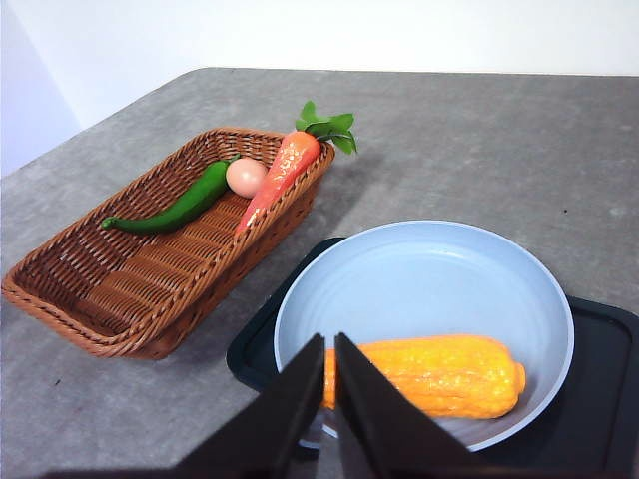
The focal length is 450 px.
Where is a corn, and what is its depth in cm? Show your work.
Position in the image: (436, 375)
Edges: (441, 335), (441, 416)
Size in pixels = 416 - 335 = 81 px
Real size ≈ 4.5 cm
Depth = focal length · real size / size in pixels = 450 · 4.5 / 81 = 25.0 cm
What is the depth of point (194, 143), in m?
0.514
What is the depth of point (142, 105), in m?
0.880
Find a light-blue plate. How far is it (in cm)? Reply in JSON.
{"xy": [419, 270], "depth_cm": 36.8}
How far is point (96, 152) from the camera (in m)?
0.742
